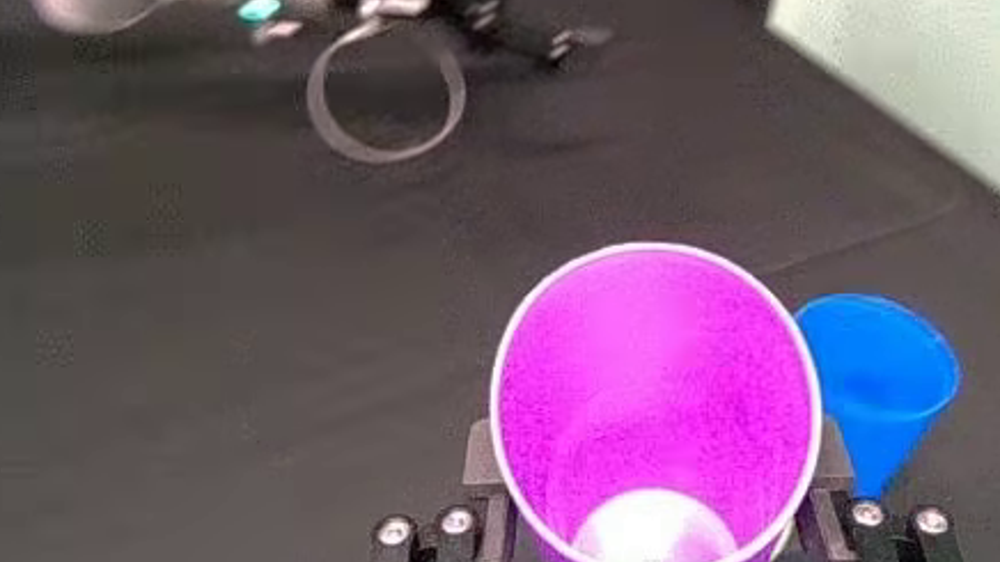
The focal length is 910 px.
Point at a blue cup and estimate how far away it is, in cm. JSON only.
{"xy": [886, 365], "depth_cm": 37.7}
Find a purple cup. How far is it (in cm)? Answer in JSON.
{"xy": [657, 397], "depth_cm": 18.9}
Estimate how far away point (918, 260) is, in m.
0.535
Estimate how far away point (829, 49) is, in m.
1.124
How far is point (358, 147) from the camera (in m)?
0.553
